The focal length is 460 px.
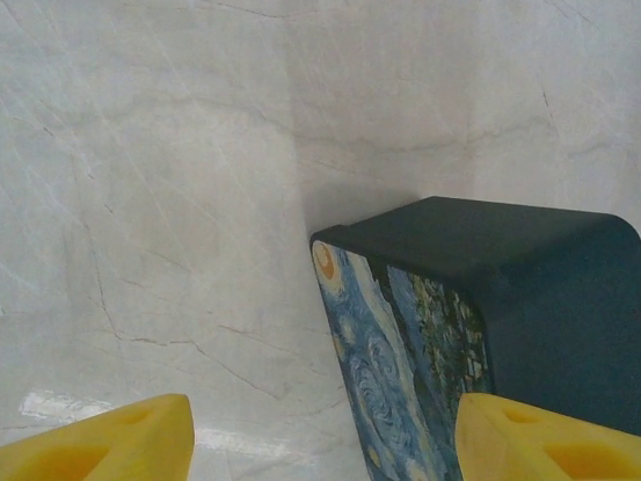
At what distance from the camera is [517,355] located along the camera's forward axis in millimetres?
136

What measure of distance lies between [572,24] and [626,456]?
0.989ft

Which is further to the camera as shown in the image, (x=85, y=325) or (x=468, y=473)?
(x=85, y=325)

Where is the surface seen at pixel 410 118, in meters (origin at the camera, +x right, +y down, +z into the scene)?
(0.050, -0.068, 0.255)

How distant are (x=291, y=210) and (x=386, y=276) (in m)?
0.083

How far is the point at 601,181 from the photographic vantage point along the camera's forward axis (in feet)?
1.047

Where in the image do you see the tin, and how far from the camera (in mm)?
(421, 349), 163 mm

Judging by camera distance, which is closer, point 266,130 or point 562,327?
point 562,327

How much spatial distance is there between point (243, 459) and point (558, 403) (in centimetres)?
17.2

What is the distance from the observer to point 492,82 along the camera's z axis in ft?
0.890

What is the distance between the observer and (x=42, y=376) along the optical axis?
0.206m

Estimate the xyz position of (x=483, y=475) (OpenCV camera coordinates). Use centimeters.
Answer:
(2.9, 4.2, 8.0)

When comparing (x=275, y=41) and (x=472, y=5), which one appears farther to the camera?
(x=472, y=5)

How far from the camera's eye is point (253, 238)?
9.14 inches

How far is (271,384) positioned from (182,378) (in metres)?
0.048

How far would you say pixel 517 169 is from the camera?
28.9cm

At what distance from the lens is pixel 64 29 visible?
0.618 ft

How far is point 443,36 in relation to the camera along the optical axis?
0.254m
